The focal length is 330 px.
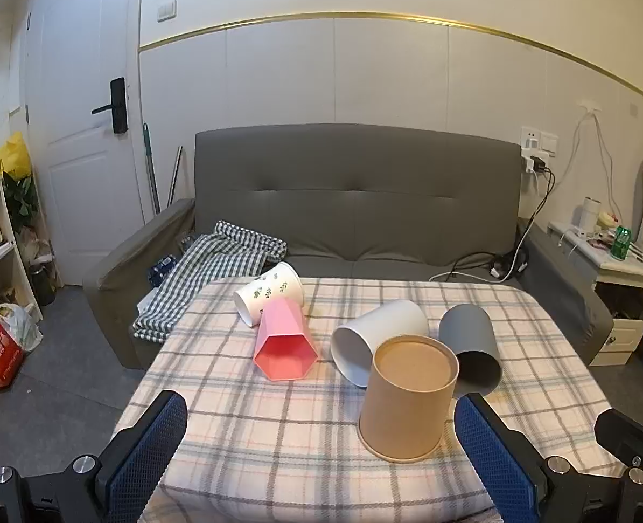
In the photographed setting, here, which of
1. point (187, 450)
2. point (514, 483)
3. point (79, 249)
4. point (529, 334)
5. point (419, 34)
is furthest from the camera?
point (79, 249)

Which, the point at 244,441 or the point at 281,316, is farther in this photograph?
the point at 281,316

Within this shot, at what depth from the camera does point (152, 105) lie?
113.9cm

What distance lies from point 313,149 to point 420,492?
3.339ft

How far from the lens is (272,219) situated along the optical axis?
113.5 centimetres

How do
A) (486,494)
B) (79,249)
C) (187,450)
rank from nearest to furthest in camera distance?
(486,494) → (187,450) → (79,249)

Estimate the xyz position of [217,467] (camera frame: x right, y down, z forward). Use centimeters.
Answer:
(-9.5, 18.2, 24.5)

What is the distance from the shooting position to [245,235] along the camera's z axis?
111.5 cm

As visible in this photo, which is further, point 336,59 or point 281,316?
point 336,59

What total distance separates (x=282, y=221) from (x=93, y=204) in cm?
104.2

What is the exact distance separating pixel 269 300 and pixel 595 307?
0.77 m

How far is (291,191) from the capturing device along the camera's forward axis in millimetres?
1105

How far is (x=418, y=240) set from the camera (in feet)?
3.56

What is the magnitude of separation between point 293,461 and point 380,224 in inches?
36.00

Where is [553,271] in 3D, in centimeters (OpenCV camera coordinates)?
(67.7, 0.8, 79.7)

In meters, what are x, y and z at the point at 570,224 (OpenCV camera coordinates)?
(1.049, -0.191, 1.110)

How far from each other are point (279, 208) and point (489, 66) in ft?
3.07

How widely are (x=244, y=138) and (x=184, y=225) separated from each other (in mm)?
377

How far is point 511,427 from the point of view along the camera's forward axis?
275 millimetres

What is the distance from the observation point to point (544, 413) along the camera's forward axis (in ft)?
0.94

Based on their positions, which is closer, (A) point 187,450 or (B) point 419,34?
(A) point 187,450

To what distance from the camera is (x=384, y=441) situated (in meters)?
0.25

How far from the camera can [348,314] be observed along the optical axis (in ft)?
1.56
